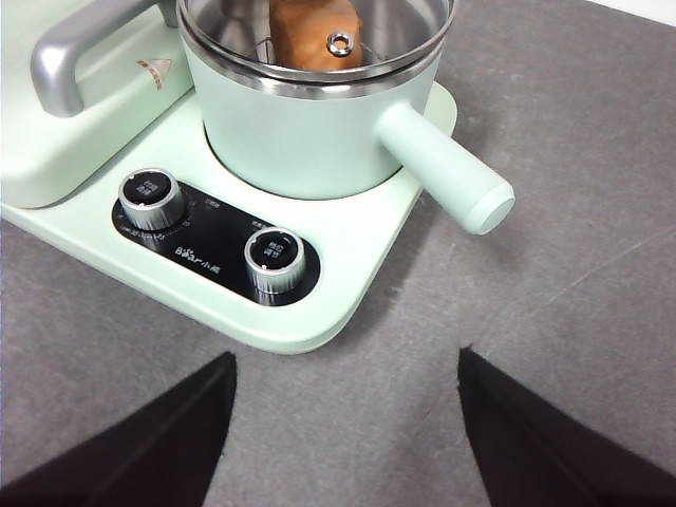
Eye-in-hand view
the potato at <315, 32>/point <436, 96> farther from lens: point <436, 96>
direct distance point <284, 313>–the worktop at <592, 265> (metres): 0.244
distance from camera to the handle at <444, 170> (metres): 0.247
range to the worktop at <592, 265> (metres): 0.365
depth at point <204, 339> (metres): 0.309
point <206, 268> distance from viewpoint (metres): 0.273
